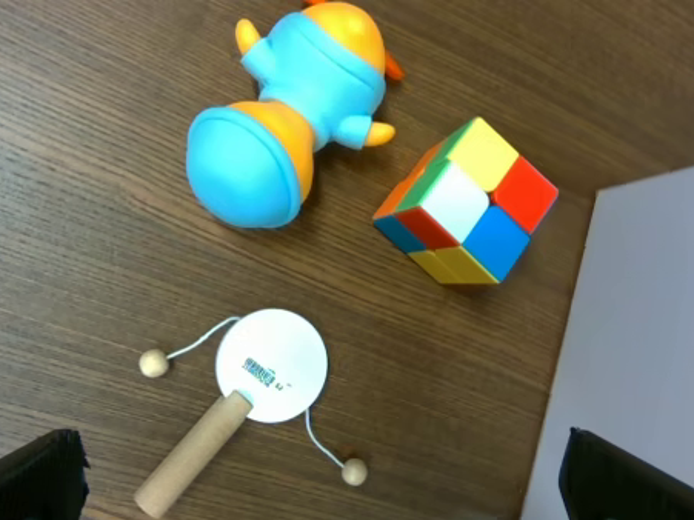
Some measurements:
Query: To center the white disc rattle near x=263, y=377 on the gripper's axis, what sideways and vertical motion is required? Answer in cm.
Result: Left 2.6 centimetres and down 6.3 centimetres
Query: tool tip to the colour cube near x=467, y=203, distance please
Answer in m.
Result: 0.138 metres
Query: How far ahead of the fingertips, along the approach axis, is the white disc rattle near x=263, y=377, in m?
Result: 0.107 metres
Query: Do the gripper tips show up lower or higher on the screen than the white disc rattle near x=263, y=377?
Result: Lower
